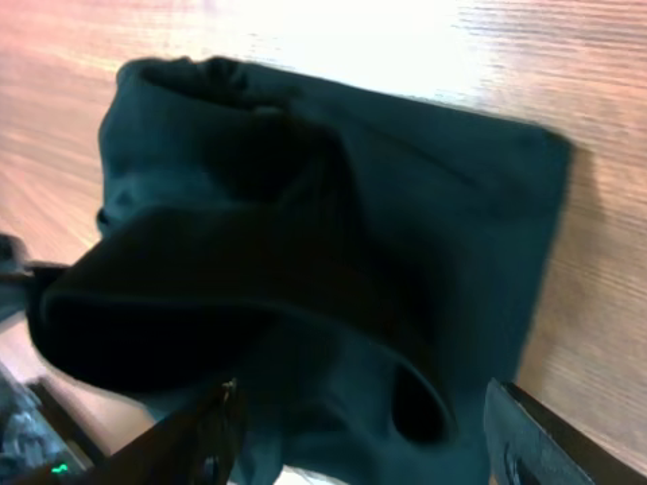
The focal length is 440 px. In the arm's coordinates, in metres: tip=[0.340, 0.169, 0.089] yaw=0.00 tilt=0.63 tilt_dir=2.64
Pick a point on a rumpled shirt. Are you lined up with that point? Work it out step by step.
Rumpled shirt: at (341, 231)
Where the gripper would land if lowered straight down: (498, 297)
Offset right in the image: about -0.066 m
Offset up in the image: about 0.024 m
Image right, in the arm's axes = (cos(yaw), sin(yaw)) = (cos(0.00), sin(0.00)) = (1.000, 0.000)
Image up, in the arm's axes = (-sin(yaw), cos(yaw)) = (0.000, 1.000)
Move = offset right * image right + offset up * image up = -0.066 * (1.000, 0.000) + 0.024 * (0.000, 1.000) = (-0.066, 0.024) m
Target = tip + move = (0.340, 0.169) + (-0.066, 0.024) = (0.274, 0.193) m
Distance to move = sqrt((-0.066)^2 + 0.024^2) = 0.070 m
Lined up (within 0.02 m)? 0.070 >= 0.02, so no
